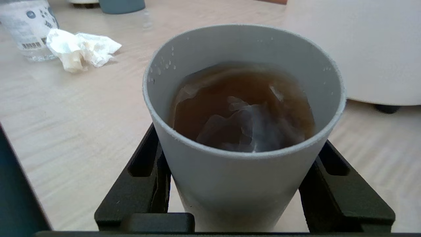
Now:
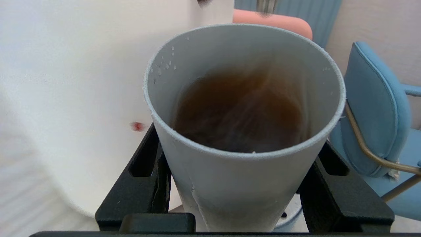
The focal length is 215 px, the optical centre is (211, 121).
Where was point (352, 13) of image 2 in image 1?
out of view
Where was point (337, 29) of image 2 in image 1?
out of view
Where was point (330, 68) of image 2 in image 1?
on the gripper
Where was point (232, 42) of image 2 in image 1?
moved
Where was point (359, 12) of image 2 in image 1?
out of view
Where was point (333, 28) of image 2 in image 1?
out of view
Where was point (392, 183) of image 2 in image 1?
out of view
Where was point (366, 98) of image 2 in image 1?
out of view
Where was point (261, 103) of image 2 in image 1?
moved
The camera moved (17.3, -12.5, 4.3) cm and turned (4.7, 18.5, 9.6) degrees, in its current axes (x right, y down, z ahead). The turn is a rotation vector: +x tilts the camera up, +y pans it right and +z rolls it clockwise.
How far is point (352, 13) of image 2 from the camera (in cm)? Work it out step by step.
Match in image 1: out of view, so can't triangulate
Depth ~ 101.3 cm
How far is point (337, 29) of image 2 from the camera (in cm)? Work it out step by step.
Match in image 1: out of view, so can't triangulate
Depth ~ 106.4 cm
